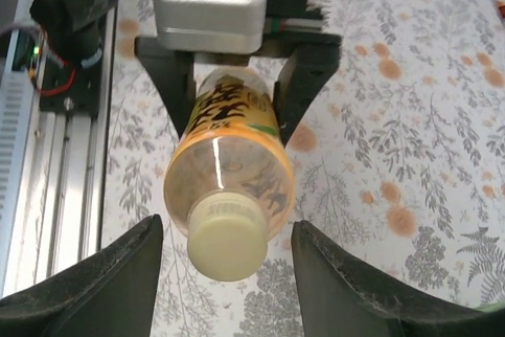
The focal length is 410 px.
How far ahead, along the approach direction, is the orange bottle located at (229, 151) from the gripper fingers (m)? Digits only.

0.039

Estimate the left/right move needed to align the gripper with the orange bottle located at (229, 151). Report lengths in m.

right 0.001

